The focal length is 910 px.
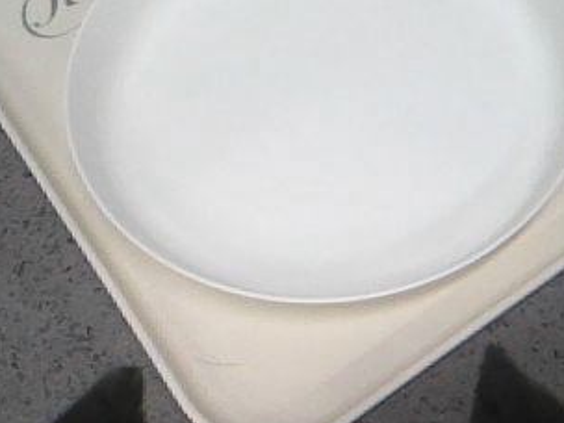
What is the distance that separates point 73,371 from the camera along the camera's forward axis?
0.297 meters

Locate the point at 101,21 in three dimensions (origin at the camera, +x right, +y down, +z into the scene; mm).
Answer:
(-68, -72, 348)

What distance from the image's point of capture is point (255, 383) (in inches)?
11.28

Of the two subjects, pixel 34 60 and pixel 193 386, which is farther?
pixel 34 60

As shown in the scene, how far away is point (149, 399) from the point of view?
0.287 metres

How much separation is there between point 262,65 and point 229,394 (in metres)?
0.129

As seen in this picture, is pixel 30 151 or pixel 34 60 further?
pixel 34 60

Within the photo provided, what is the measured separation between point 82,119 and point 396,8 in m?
0.126

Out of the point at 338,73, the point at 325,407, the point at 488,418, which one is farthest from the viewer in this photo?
the point at 338,73

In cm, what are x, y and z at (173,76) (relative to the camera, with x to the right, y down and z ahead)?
(-4.1, -5.1, 34.9)

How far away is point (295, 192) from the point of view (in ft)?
1.041

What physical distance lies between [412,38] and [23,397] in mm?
189

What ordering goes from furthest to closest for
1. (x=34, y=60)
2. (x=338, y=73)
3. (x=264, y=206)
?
(x=34, y=60) > (x=338, y=73) > (x=264, y=206)

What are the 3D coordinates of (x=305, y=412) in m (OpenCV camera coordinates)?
(0.007, 0.062, 0.279)

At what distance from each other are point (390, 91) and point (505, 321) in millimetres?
97

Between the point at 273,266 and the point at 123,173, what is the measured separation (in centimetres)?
6.5

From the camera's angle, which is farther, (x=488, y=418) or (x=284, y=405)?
(x=284, y=405)

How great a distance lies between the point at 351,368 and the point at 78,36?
0.524 ft

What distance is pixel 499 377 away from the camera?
114mm

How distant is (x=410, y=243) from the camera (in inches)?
11.87

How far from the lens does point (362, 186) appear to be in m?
0.315

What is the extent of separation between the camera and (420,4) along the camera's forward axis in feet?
1.154

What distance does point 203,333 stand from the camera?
0.974 feet
